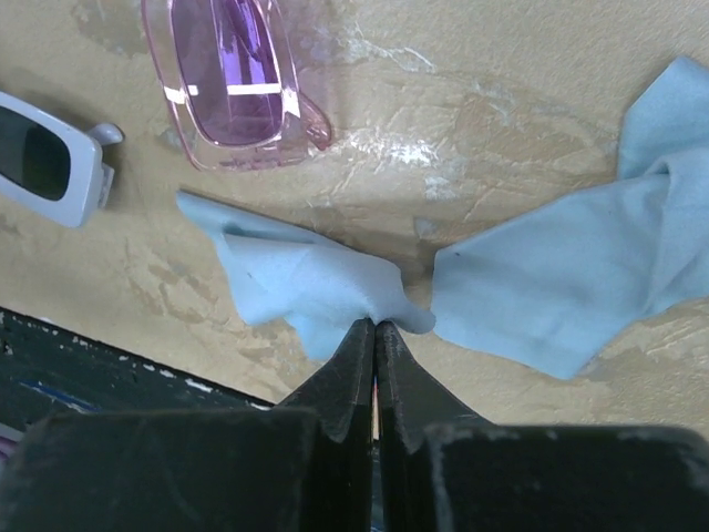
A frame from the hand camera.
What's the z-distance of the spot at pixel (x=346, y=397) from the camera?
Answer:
roughly 3.4 in
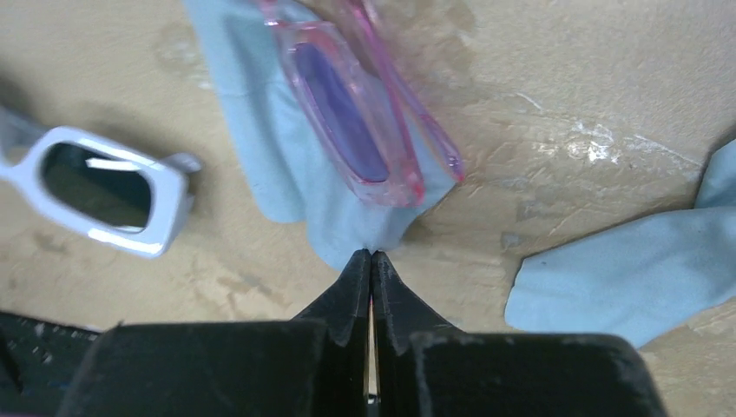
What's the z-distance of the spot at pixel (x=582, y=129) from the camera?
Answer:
roughly 5.3 in
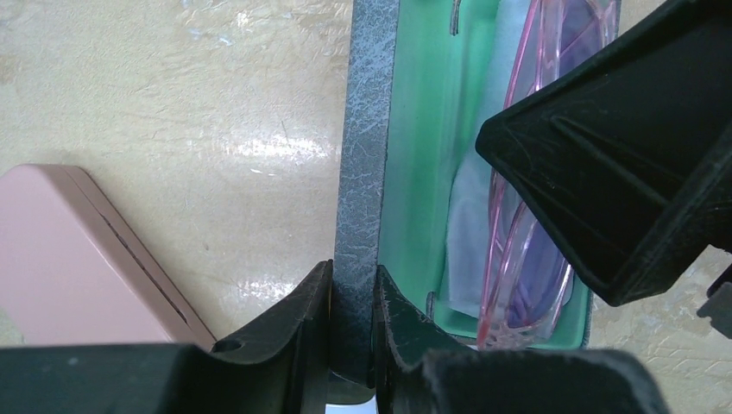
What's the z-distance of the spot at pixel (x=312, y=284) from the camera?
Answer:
roughly 4.7 in
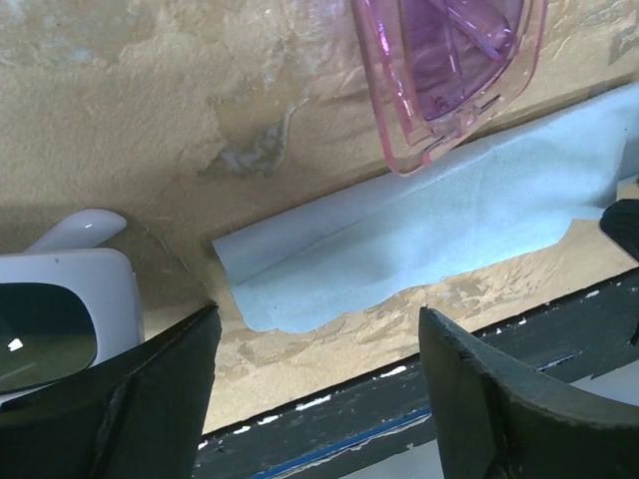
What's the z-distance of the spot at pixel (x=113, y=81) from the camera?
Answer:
roughly 3.6 in
